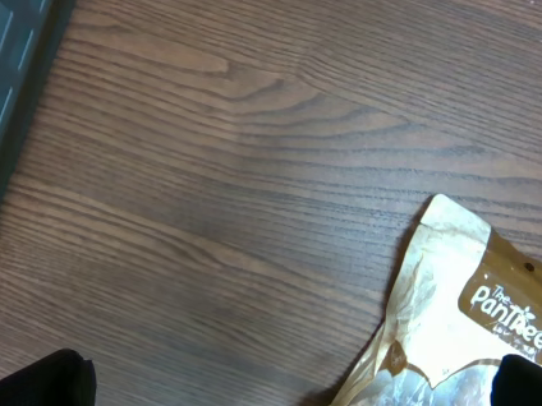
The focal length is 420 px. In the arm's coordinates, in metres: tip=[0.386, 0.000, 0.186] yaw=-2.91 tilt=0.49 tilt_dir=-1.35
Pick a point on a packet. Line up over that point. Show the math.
Packet: at (483, 305)
Spot straight below the gripper: (283, 285)
Offset right in the picture ≈ 0.126 m
Offset up in the picture ≈ -0.008 m
Picture right, in the arm's axes = (cos(yaw), sin(yaw)) = (cos(-2.91), sin(-2.91)) = (-0.973, -0.230)
Picture up, in the arm's axes = (-sin(yaw), cos(yaw)) = (0.230, -0.973)
Move = offset right × picture right + offset up × picture up = 0.126 × (-0.973, -0.230) + (-0.008) × (0.230, -0.973) = (-0.124, -0.021) m
Goal = tip + move = (0.386, 0.000) + (-0.124, -0.021) = (0.262, -0.021) m
Distance to move = √((-0.124)² + (-0.021)²) = 0.126 m
Lined up before the move (within 0.02 m)? 0.126 ≥ 0.02, so no
